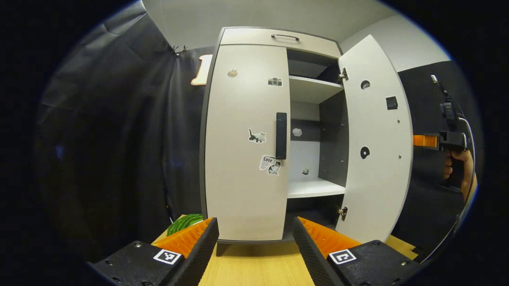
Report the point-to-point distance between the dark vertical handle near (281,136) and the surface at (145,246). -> 15.1 inches
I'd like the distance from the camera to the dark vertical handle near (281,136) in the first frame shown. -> 15.7 inches
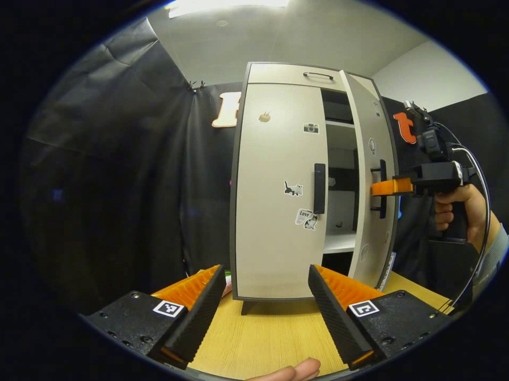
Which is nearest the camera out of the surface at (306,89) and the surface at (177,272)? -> the surface at (306,89)
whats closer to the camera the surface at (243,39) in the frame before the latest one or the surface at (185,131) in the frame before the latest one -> the surface at (243,39) in the frame before the latest one
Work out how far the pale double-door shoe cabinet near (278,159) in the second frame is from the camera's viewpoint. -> 17.5 inches
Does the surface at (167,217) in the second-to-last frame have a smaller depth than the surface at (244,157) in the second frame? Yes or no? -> no
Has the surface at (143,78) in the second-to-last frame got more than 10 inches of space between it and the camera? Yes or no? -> yes
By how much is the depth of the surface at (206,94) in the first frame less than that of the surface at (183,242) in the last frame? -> 20.1 inches
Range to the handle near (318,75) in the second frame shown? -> 18.2 inches
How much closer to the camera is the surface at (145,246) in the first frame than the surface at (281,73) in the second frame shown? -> 16.3 inches
